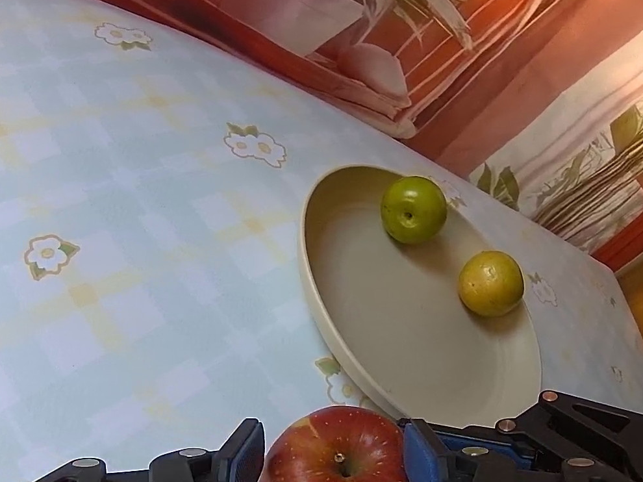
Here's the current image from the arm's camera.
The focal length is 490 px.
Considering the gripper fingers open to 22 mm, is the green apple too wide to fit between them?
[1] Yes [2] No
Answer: 1
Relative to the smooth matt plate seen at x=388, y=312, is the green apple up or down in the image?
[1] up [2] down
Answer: 1
